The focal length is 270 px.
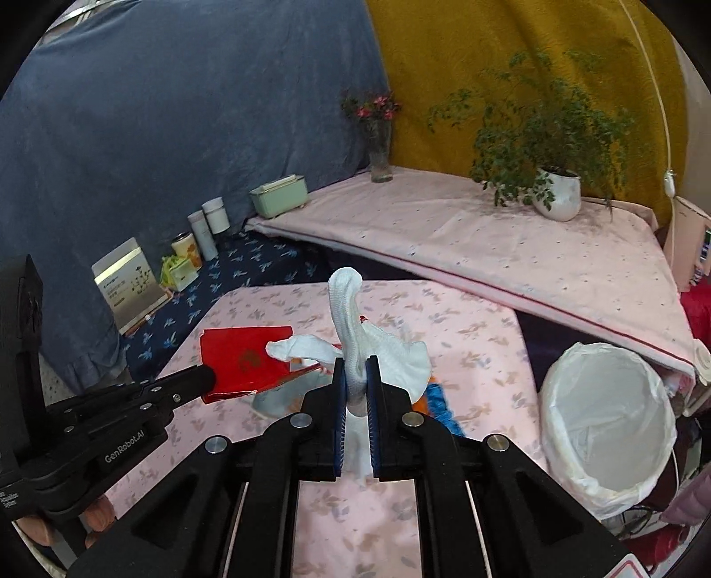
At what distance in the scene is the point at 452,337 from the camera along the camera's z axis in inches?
16.42

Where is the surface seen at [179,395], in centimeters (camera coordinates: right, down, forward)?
(-10.8, 5.9, 13.5)

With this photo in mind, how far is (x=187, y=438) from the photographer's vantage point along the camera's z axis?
1.093 ft

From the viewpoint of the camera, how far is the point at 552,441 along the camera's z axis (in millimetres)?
228

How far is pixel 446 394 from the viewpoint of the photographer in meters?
0.339

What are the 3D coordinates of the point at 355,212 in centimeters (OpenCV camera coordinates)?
(-0.6, -27.3, 84.6)

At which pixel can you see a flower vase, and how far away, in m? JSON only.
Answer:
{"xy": [380, 151], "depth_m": 1.077}

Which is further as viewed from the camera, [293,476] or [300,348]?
[300,348]

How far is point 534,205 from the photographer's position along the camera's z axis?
66.4 cm

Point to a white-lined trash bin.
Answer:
(609, 418)

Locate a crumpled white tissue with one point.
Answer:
(356, 319)

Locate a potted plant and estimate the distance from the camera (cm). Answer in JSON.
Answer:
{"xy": [555, 196], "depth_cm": 56.7}

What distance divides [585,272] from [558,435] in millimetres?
374

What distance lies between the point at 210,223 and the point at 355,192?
0.581 metres

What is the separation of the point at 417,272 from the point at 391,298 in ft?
0.282

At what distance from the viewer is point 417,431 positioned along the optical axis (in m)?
0.077

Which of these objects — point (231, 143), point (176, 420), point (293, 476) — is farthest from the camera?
point (231, 143)

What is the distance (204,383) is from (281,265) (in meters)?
0.696

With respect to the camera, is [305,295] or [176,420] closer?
[176,420]

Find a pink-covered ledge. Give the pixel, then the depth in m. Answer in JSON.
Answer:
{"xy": [466, 235], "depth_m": 0.610}

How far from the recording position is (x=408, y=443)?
0.077m

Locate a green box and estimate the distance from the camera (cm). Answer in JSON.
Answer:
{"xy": [279, 196], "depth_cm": 90.9}

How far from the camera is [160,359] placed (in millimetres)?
554
